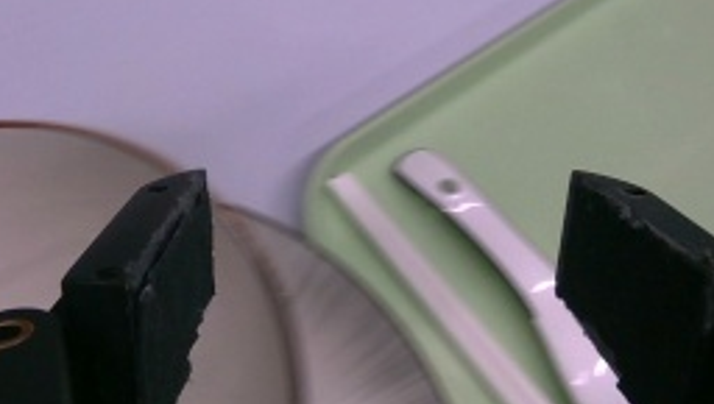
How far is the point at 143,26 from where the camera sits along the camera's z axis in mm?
230

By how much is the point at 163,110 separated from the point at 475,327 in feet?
0.436

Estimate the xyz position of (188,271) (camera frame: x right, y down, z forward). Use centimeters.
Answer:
(-2.4, 1.0, 8.6)

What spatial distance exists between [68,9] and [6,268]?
0.419 ft

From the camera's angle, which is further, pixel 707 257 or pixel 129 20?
pixel 129 20

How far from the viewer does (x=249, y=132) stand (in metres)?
0.219

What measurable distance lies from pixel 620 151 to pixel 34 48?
0.755ft

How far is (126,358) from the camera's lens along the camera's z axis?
0.225 feet

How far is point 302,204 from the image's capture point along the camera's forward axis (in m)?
0.211

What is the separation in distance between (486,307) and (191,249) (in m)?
0.140

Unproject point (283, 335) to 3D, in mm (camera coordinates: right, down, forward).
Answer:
(-14, 26, 118)

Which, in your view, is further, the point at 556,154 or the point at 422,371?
the point at 556,154

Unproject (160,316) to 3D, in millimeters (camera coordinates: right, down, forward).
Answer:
(-24, 14, 74)

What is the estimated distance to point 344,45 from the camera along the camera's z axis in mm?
245

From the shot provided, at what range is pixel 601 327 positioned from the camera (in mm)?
93

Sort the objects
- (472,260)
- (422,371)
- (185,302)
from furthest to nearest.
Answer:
(472,260)
(422,371)
(185,302)

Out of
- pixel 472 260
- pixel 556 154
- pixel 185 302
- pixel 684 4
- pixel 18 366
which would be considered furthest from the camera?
pixel 684 4

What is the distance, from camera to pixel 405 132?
0.229 metres

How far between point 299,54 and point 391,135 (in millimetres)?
51

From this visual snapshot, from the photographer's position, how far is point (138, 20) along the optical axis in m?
0.230

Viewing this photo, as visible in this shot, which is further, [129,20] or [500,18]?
[500,18]

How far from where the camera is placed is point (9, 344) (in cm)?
6.5
